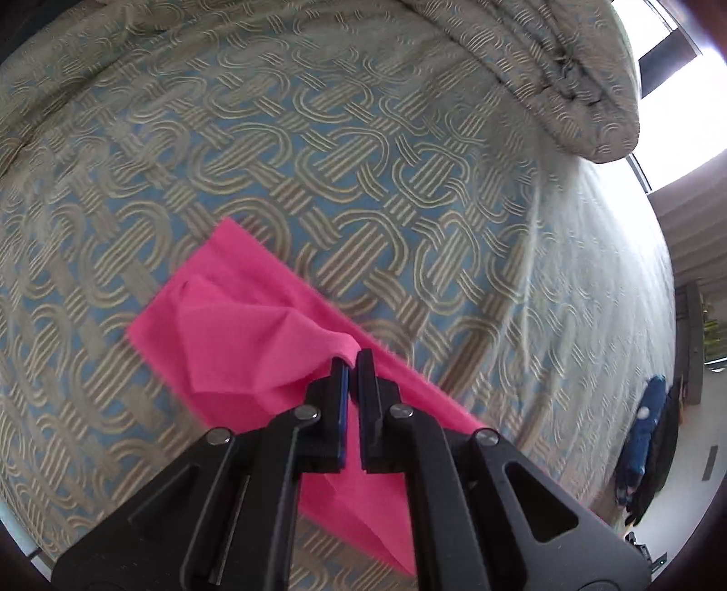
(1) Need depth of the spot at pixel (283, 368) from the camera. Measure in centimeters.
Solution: It's about 13.6 cm away.
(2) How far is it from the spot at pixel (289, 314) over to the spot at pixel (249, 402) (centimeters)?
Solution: Roughly 5.5 cm.
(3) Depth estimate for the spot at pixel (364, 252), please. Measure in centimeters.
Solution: Depth: 18.9 cm.
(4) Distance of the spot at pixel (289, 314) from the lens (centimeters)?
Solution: Its depth is about 14.1 cm.
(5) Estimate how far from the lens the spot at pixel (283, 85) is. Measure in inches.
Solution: It's 8.2 in away.
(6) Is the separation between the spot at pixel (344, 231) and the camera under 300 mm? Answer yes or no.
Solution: Yes
